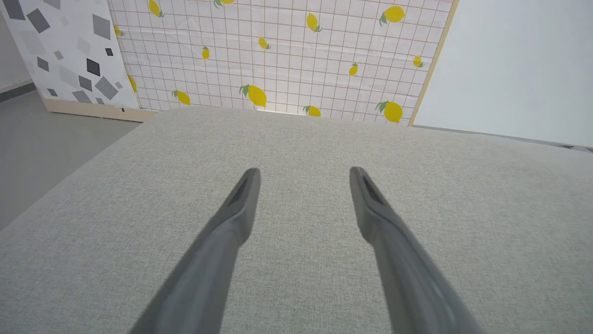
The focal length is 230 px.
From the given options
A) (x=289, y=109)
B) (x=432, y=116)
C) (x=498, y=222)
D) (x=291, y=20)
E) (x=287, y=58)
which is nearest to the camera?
(x=498, y=222)

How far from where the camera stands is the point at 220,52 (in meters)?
0.905

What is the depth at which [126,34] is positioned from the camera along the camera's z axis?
0.894 meters

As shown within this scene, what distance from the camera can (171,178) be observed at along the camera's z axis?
0.956 ft

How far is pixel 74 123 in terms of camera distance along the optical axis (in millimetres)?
1142

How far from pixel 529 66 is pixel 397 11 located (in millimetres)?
751

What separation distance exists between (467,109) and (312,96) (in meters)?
0.812

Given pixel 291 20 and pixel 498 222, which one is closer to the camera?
pixel 498 222

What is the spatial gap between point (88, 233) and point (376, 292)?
285mm

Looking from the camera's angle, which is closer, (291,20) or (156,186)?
(156,186)

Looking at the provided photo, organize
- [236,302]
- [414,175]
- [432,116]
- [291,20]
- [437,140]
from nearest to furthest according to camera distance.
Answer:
1. [236,302]
2. [414,175]
3. [437,140]
4. [291,20]
5. [432,116]

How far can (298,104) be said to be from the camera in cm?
100.2

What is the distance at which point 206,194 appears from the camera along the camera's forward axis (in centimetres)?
27.0

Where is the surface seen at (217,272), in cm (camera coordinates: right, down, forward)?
(-2.3, 3.3, 6.5)

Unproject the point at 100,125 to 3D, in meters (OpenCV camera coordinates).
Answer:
(-1.011, -0.175, 1.141)

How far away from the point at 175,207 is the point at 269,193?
0.106 meters

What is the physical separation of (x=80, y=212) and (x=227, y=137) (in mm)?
210

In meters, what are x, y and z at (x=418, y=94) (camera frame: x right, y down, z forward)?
(0.511, -0.267, 0.927)

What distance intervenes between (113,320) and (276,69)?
2.977ft

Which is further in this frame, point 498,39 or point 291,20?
point 498,39

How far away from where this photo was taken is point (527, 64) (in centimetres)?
97.2

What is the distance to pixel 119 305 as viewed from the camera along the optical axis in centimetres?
17.2

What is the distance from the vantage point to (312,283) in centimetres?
19.7
